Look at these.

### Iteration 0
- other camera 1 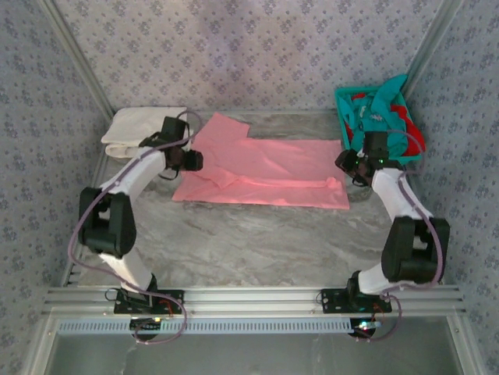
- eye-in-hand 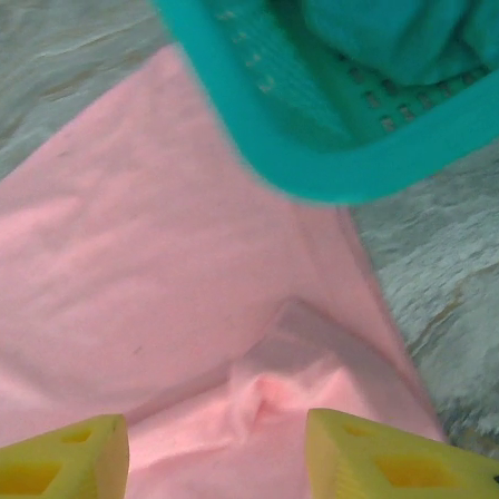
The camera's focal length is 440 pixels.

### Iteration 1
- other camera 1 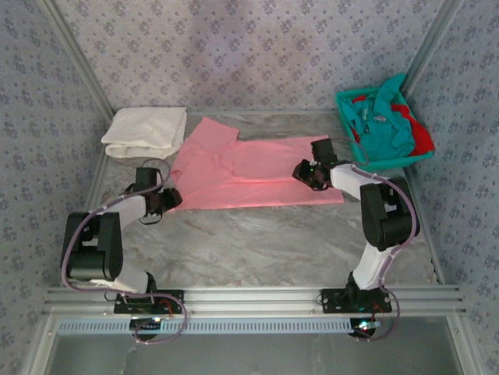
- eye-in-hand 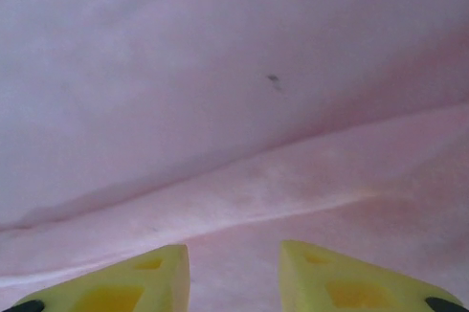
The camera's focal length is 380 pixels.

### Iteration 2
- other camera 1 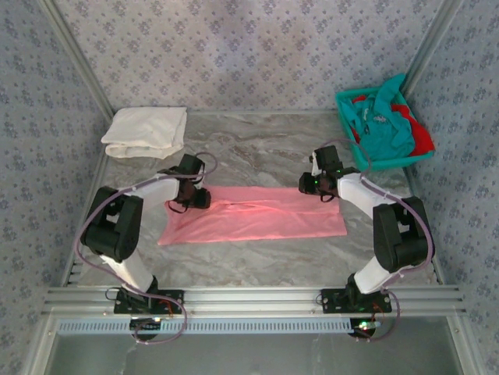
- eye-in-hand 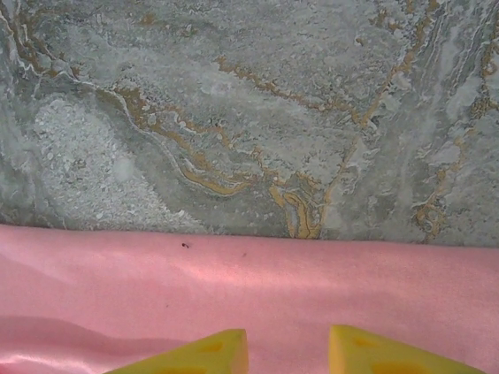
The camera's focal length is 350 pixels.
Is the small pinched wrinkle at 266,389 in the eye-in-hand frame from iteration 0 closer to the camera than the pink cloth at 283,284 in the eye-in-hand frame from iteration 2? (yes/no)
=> No.
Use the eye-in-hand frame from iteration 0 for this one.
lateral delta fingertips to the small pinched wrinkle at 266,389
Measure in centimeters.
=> Right: 2.3cm.
